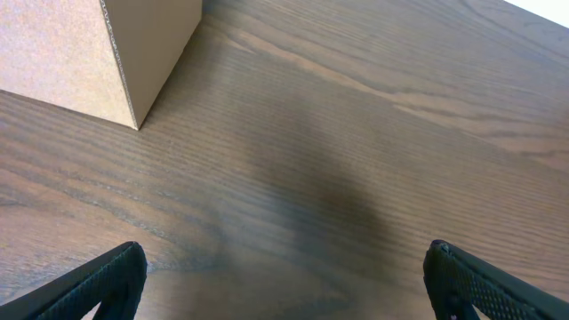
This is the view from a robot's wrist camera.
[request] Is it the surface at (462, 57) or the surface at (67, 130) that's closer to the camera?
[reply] surface at (67, 130)
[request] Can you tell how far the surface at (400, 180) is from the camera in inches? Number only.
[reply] 9.2
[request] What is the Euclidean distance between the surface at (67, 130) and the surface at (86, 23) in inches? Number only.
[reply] 3.4
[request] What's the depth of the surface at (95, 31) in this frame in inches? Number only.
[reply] 5.2
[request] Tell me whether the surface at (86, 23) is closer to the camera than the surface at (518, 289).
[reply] no
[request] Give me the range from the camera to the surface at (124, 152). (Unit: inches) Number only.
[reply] 7.3
